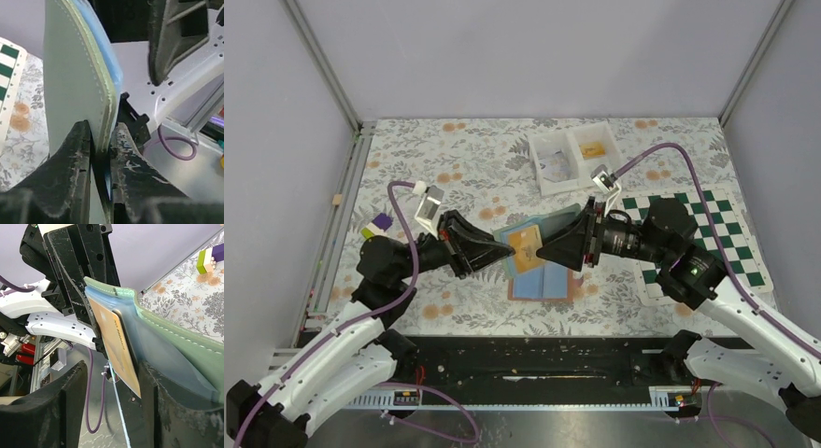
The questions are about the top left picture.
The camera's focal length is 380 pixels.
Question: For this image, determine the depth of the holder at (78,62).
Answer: 132 mm

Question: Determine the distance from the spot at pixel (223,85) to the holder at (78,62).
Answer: 795 mm

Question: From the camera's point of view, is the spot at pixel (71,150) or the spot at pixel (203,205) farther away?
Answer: the spot at pixel (71,150)

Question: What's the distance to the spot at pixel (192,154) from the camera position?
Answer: 858 mm

